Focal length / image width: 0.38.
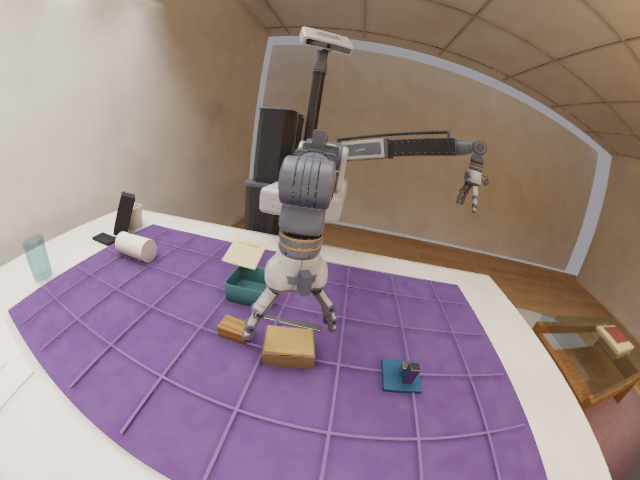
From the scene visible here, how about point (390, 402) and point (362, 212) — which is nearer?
point (390, 402)

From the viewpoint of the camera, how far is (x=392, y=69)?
2762 millimetres

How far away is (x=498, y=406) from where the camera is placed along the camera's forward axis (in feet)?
0.97

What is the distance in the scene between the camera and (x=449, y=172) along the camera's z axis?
317.6 cm

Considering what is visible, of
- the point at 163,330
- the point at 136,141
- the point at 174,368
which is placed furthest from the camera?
the point at 136,141

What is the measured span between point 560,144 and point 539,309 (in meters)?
3.13

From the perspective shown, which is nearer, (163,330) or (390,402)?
(390,402)

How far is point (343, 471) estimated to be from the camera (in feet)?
0.70

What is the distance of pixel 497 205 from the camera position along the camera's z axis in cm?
319.4

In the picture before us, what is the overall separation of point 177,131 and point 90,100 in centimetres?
85.5

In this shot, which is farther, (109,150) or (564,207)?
(564,207)

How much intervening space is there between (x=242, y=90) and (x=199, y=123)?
89.1 centimetres

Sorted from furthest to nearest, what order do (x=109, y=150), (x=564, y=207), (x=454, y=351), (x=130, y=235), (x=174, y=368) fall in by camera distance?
(x=564, y=207) → (x=109, y=150) → (x=130, y=235) → (x=454, y=351) → (x=174, y=368)

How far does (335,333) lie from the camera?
48.1 centimetres

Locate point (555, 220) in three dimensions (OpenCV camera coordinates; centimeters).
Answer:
(448.6, -37.1, 301.8)

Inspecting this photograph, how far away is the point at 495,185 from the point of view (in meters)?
3.09

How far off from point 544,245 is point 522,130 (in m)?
2.23

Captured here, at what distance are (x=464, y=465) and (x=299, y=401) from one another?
0.29 metres

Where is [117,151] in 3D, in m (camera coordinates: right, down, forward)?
(-1.236, -0.540, 1.035)

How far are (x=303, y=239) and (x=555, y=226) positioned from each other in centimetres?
532.4

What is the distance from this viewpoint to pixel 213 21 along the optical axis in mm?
1359

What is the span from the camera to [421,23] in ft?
5.25

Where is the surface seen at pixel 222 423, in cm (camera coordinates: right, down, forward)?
(-14.0, 26.4, 25.6)
